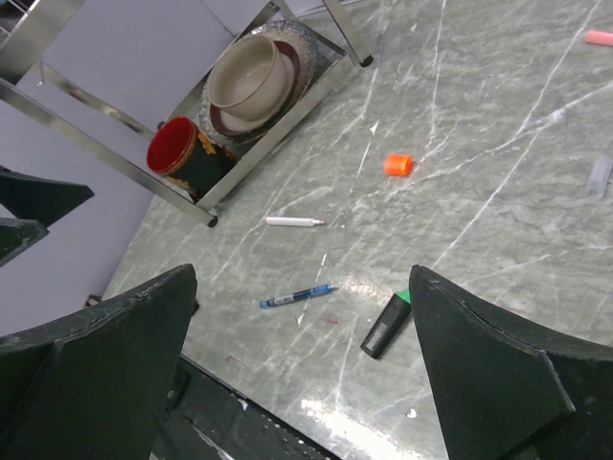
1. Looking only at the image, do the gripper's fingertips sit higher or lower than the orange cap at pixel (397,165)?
Lower
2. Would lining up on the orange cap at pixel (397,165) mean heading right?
Yes
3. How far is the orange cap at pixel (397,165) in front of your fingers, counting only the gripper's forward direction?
300 mm
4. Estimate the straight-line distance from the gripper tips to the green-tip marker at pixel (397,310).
290 mm
